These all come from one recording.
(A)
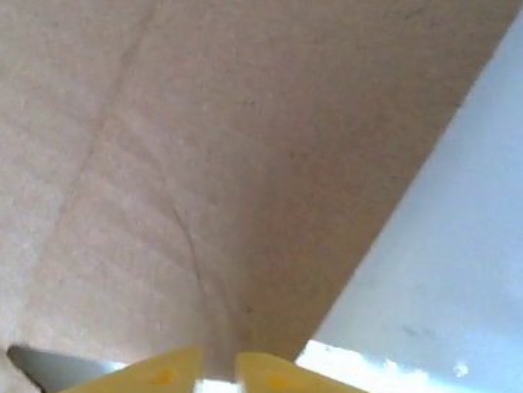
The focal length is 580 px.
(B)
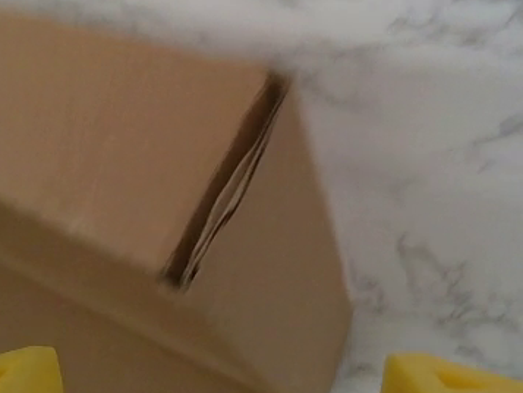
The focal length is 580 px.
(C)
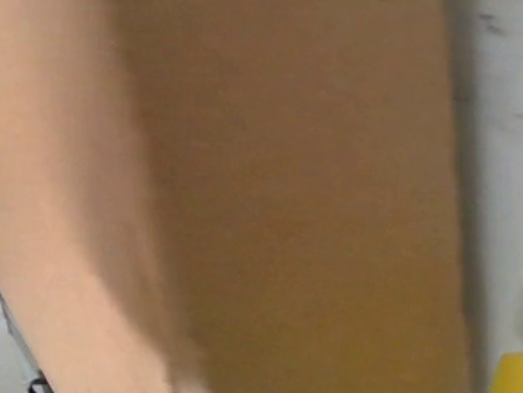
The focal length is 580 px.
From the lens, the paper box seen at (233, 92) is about 7cm away.
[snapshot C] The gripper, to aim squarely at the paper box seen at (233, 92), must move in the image up.
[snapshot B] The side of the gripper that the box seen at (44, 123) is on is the left.
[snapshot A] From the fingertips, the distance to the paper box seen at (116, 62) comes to 6cm.
